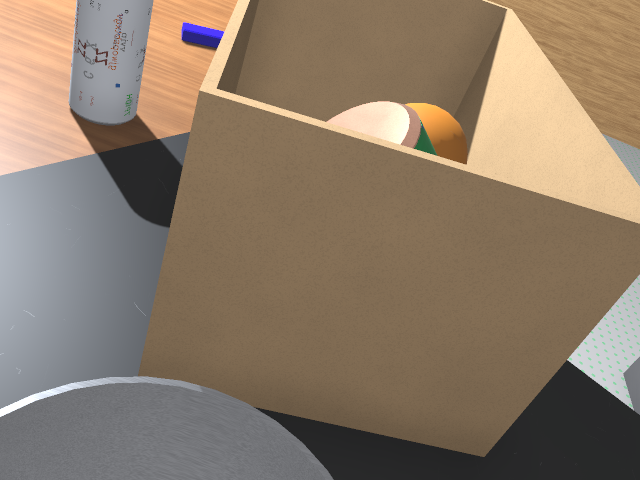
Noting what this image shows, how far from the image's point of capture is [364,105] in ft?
1.073

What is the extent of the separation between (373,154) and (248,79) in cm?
32.2

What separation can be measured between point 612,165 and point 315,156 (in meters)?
0.157

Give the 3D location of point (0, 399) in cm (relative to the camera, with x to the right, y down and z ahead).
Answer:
(-15.1, 7.5, 29.0)

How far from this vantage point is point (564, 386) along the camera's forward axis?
42.4 cm

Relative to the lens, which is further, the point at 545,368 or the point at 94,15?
the point at 94,15

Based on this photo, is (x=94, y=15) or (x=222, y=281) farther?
(x=94, y=15)

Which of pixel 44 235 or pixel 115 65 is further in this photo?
pixel 115 65

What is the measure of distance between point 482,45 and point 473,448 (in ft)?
1.059

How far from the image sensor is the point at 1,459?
0.226 m

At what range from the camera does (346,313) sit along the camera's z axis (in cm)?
28.7

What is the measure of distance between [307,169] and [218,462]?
13.0 cm

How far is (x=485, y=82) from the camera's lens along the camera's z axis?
1.615ft

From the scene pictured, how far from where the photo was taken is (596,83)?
10.462 feet

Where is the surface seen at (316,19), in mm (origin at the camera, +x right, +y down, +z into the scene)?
(-3, -178, 496)

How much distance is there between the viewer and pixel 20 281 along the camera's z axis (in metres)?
0.347

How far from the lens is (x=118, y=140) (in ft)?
1.592
